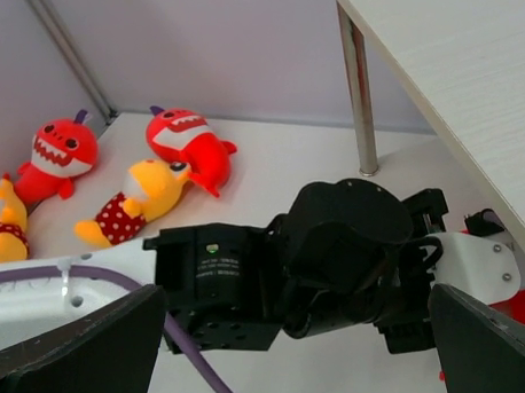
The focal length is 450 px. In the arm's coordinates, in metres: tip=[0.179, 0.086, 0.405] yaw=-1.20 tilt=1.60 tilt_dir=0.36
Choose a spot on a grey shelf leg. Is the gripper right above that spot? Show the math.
Grey shelf leg: at (354, 48)
Where the gripper would land: (322, 364)
Error right in the picture: about 0.039 m
Error up in the picture: about 0.407 m
Picture right, in the arm's axes = (cos(yaw), sin(yaw)) = (cos(-1.20), sin(-1.20)) = (0.362, -0.932)
Picture up, in the arm's axes = (-sin(yaw), cos(yaw)) = (0.932, 0.362)
Move = error right * picture right + error up * picture up = 0.039 * (0.362, -0.932) + 0.407 * (0.932, 0.362) = (0.393, 0.111) m
New position = tip + move = (0.179, 0.086) + (0.393, 0.111) = (0.572, 0.197) m
Length of the move = sqrt(0.393^2 + 0.111^2) = 0.408 m
Lined up (within 0.02 m)? 0.408 >= 0.02, so no
